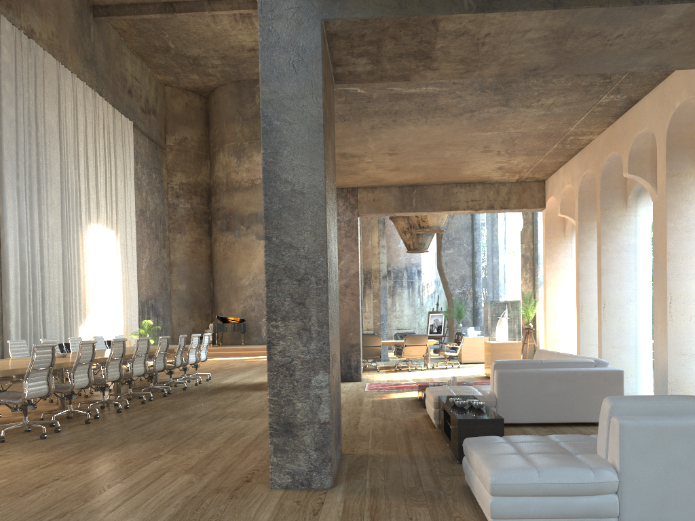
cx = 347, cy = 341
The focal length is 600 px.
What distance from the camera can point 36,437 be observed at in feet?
21.3

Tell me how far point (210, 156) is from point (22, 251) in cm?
1375

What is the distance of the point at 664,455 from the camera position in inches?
124

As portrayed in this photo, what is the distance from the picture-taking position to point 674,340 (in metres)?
6.83

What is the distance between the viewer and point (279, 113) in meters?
4.15

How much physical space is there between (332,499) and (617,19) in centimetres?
388

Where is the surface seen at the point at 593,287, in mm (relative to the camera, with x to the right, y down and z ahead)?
(4029, -871, 9768)

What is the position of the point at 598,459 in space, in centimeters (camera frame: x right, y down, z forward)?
(141, 66, 334)

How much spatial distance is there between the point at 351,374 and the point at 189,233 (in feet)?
55.5

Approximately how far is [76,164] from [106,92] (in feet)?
13.3

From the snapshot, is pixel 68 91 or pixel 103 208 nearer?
pixel 68 91

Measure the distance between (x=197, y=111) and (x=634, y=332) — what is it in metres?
23.1

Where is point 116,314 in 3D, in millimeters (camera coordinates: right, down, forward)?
(-7755, -896, 20015)

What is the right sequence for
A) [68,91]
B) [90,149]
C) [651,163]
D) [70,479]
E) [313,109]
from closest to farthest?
[313,109] < [70,479] < [651,163] < [68,91] < [90,149]

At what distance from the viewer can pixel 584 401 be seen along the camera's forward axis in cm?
640

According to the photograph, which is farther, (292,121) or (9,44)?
(9,44)

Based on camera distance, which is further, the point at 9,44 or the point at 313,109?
the point at 9,44

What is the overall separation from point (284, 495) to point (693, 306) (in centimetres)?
537

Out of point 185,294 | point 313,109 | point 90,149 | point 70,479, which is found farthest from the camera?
point 185,294

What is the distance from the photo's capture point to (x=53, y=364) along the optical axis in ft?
22.0

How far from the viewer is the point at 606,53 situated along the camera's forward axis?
15.5ft

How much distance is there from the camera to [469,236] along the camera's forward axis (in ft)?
59.2

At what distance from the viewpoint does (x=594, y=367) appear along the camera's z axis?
6.52 metres
